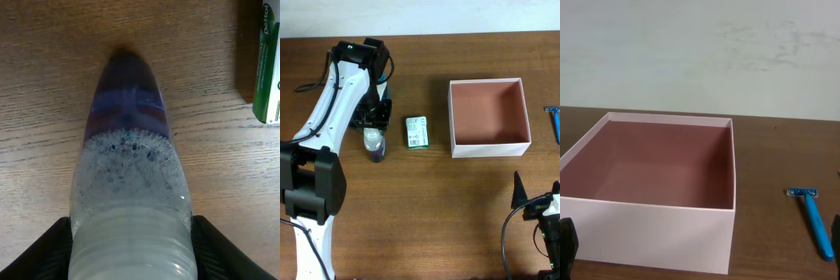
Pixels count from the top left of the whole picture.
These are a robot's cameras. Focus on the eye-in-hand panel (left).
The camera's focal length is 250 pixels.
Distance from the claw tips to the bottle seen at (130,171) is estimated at 3 cm.
